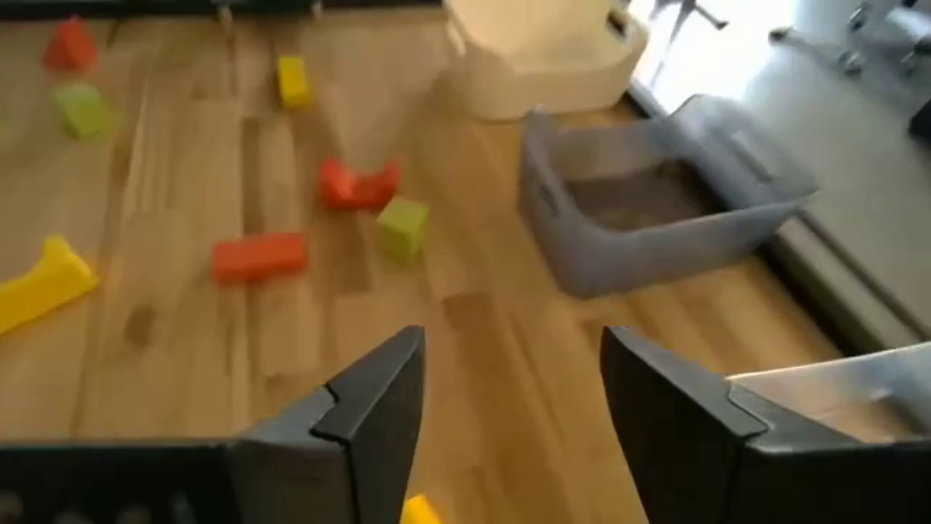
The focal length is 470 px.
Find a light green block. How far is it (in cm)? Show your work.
Pixel: (402, 219)
Endpoints: (393, 256), (407, 200)
Size in pixels = sqrt((407 - 393)^2 + (256 - 200)^2) = 58 px
Real size ≈ 4.5 cm
Distance = focal length * real size / size in pixels = 470 * 4.5 / 58 = 36.5 cm
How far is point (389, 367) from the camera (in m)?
0.081
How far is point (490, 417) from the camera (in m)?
0.296
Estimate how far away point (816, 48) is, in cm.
285.0
